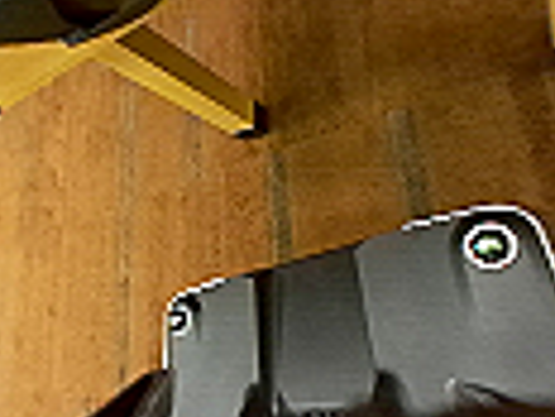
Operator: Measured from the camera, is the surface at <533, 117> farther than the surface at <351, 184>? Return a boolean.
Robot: false
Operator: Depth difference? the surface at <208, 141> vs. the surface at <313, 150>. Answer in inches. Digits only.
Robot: 9.0
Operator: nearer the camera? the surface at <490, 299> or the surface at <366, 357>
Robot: surface at <490, 299>
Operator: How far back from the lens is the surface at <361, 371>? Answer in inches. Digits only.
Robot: 24.0
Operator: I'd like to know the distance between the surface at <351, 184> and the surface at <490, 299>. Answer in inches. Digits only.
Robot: 18.9
